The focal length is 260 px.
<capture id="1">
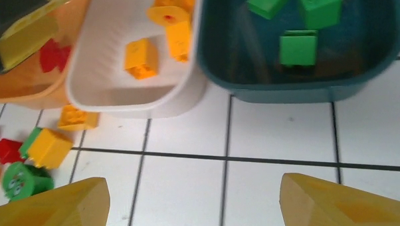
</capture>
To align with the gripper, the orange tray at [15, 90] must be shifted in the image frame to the right.
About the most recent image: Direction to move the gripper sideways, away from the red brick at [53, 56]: right.
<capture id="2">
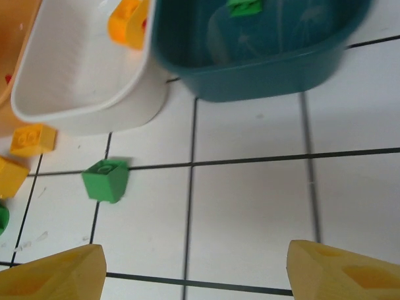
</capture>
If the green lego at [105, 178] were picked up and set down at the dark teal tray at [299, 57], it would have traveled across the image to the right.
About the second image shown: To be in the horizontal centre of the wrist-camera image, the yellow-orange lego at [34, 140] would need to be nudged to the right.
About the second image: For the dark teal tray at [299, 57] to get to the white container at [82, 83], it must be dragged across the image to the left.
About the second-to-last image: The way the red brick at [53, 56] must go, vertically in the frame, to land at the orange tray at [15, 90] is down.
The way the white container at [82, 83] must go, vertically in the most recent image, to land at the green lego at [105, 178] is down.
